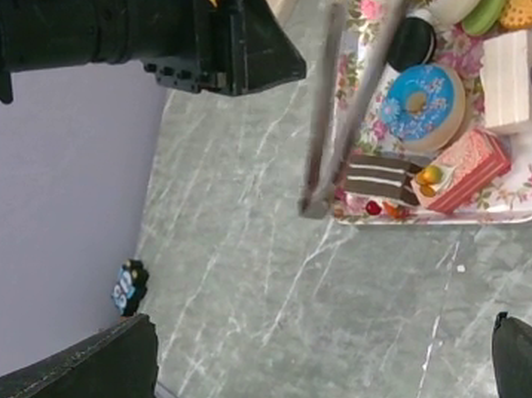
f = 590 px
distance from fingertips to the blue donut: 33.8 cm
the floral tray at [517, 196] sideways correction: Right 12.9 cm
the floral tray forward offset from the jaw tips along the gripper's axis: 22.2 cm
